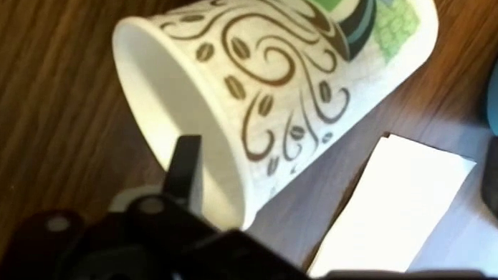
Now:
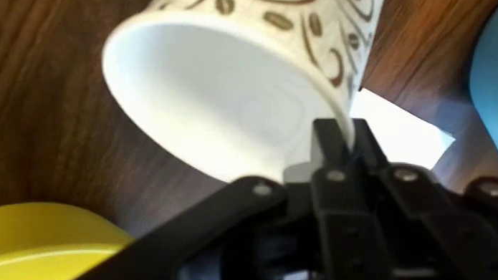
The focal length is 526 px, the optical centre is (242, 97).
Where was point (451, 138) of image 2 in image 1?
[472, 163]
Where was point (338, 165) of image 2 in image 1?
on the gripper
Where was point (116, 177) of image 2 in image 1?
hidden
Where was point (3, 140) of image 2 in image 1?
hidden
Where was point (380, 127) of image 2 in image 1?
[408, 165]
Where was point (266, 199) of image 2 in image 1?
on the gripper
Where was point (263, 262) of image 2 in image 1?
on the gripper
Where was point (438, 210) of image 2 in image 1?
on the gripper
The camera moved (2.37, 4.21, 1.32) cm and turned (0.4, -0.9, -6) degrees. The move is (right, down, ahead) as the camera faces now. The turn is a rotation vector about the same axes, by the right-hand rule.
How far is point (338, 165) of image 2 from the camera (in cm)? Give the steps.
Same point in image 1: it moves with the camera, so can't triangulate
Estimated depth ≈ 13.4 cm
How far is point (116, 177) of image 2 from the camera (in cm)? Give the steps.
Same point in image 1: hidden, so can't triangulate
Estimated depth ≈ 27.8 cm
